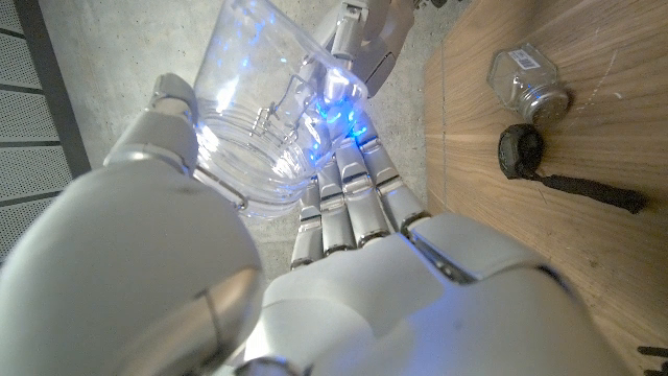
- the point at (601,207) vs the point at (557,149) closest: point at (601,207)
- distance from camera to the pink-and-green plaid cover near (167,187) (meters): Can't see any pink-and-green plaid cover
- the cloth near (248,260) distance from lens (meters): No cloth in view
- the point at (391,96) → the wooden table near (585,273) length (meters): 0.726
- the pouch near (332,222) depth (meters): No pouch in view
